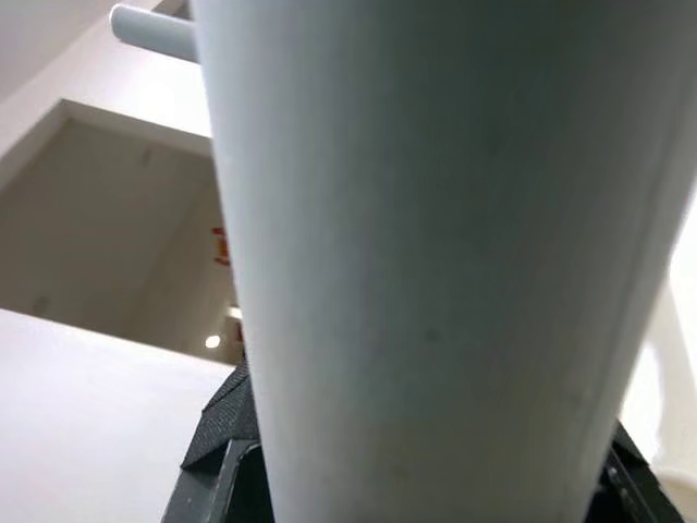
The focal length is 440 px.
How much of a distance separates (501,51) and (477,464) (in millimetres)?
49

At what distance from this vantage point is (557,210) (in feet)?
0.149

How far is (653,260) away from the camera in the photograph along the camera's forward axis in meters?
0.053

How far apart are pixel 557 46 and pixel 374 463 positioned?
0.053 metres

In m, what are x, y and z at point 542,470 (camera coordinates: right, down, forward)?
(0.026, 0.029, 0.059)

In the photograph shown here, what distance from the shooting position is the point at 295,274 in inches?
2.04

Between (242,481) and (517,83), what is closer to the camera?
(517,83)

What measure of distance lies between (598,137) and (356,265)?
0.028 m

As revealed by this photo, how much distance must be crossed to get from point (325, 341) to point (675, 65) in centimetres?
4.8

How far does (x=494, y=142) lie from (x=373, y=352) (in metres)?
0.027

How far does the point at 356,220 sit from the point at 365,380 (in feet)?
0.067

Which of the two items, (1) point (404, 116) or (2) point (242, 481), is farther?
(2) point (242, 481)

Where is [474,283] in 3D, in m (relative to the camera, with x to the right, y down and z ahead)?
(0.013, 0.003, 0.048)

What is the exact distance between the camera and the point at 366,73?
0.042 metres

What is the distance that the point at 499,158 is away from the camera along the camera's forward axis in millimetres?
43

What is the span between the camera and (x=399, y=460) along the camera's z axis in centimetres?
5.8

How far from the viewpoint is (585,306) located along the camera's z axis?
0.051m

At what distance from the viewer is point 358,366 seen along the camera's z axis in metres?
0.053

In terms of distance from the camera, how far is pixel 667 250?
0.055m

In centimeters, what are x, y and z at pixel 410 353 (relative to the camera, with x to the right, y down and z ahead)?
(0.7, 1.1, 5.1)
